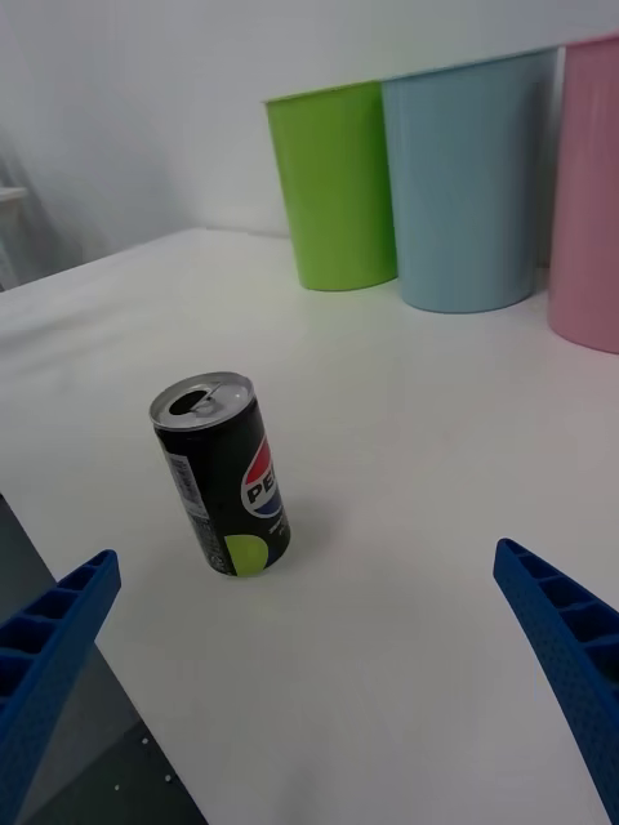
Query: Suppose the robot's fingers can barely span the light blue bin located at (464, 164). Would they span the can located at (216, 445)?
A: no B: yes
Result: B
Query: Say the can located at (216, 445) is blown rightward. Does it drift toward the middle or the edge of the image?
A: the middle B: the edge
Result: A
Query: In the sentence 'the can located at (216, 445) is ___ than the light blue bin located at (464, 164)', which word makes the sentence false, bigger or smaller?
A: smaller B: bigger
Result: B
